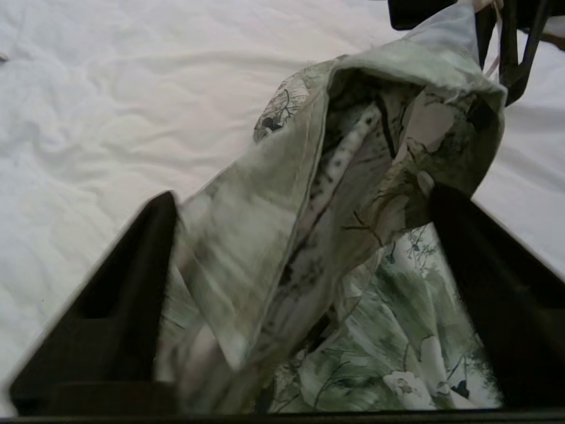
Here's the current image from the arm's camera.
the surface at x=542, y=196 camera distance:
40.6 cm
estimated depth of the surface at x=392, y=254:
36.4 cm
the surface at x=516, y=211 distance from lens:
40.0 cm
sensor-to-surface at x=85, y=174 distance:
45.1 cm
distance camera to the surface at x=79, y=141:
47.4 cm
range to the surface at x=528, y=157:
42.6 cm
